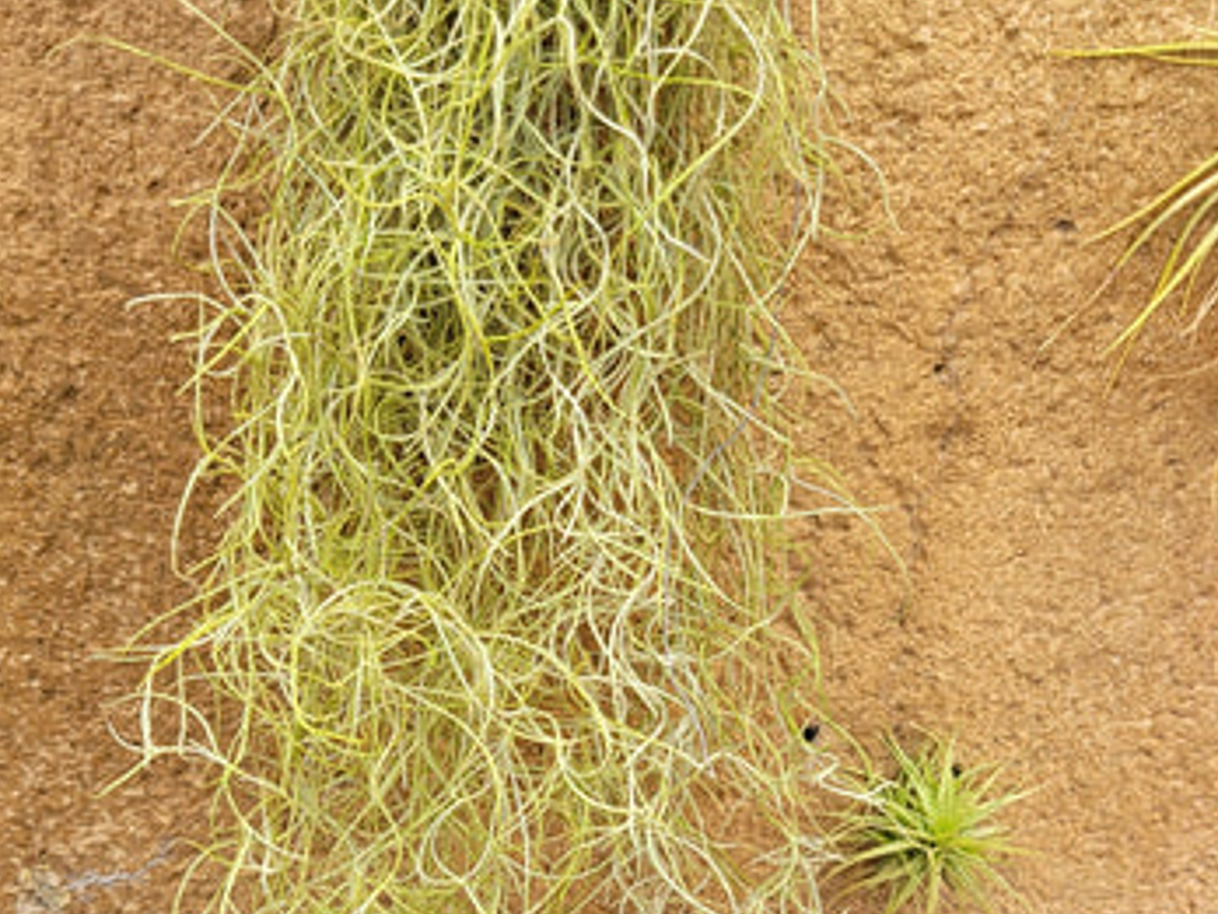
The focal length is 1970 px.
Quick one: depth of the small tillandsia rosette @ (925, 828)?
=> 79.6 cm.
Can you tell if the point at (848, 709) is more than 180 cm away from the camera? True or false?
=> False.
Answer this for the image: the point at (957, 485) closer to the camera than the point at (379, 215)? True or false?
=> False.
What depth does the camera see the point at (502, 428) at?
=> 65.7 cm.
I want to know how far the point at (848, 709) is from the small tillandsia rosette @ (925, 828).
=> 5.8 cm.
